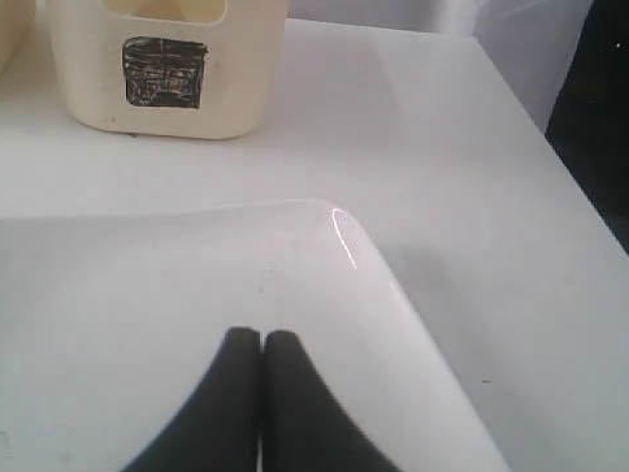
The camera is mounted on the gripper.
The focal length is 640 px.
1. Is the gripper more to the left than the white plate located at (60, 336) is? Reply YES or NO.
NO.
2. What's the z-distance of the white plate from the camera (inches)?
Maybe 13.1 inches.
